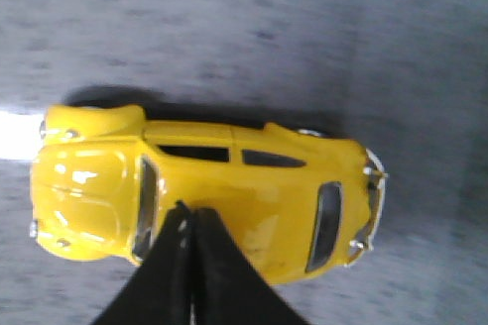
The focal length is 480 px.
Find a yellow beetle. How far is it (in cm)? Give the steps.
Pixel: (296, 195)
Opposite edges: (31, 173), (379, 215)
Size in the image = √((379 − 31)² + (215 − 173)²) = 351 px
Physical size ≈ 10.2 cm
Depth = focal length × physical size ÷ size in the image = 480 × 10.2 ÷ 351 = 13.9 cm
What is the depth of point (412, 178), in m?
0.166
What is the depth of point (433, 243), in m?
0.170
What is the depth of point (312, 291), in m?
0.172
